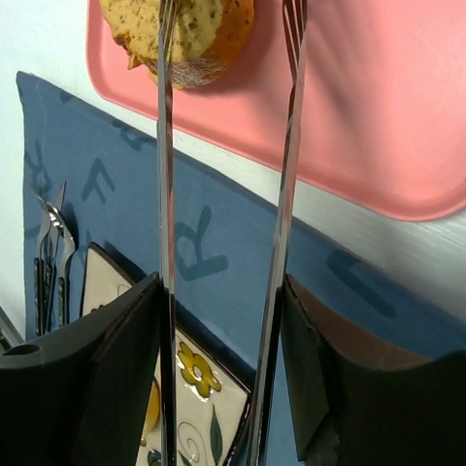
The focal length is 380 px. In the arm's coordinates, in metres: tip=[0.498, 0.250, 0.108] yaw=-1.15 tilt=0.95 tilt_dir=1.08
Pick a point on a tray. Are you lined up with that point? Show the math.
Tray: at (423, 87)
Where the gripper would land if lowered straight down: (320, 250)
Error right in the picture ≈ 0.046 m
Error up in the picture ≈ 0.078 m
Picture right, in the arm's axes = (cos(yaw), sin(yaw)) = (cos(-1.15), sin(-1.15)) = (0.408, -0.913)
Picture up, in the arm's axes = (-sin(yaw), cos(yaw)) = (0.913, 0.408)
Move = error right × picture right + error up × picture up = 0.046 × (0.408, -0.913) + 0.078 × (0.913, 0.408) = (0.090, -0.010) m
Target = tip + move = (0.498, 0.250) + (0.090, -0.010) = (0.588, 0.240) m
Length of the move = √(0.090² + (-0.010)²) = 0.091 m
Lined up (within 0.02 m)? 0.091 ≥ 0.02, so no
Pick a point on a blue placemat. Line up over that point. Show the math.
Blue placemat: at (78, 145)
Where the gripper would land if lowered straight down: (320, 250)
Error right in the picture ≈ -0.265 m
Error up in the picture ≈ 0.063 m
Picture right, in the arm's axes = (cos(yaw), sin(yaw)) = (cos(-1.15), sin(-1.15)) = (0.408, -0.913)
Picture up, in the arm's axes = (-sin(yaw), cos(yaw)) = (0.913, 0.408)
Move = error right × picture right + error up × picture up = -0.265 × (0.408, -0.913) + 0.063 × (0.913, 0.408) = (-0.051, 0.268) m
Target = tip + move = (0.498, 0.250) + (-0.051, 0.268) = (0.447, 0.518) m
Length of the move = √((-0.051)² + 0.268²) = 0.273 m
Lined up before the move (within 0.02 m)? 0.273 ≥ 0.02, so no
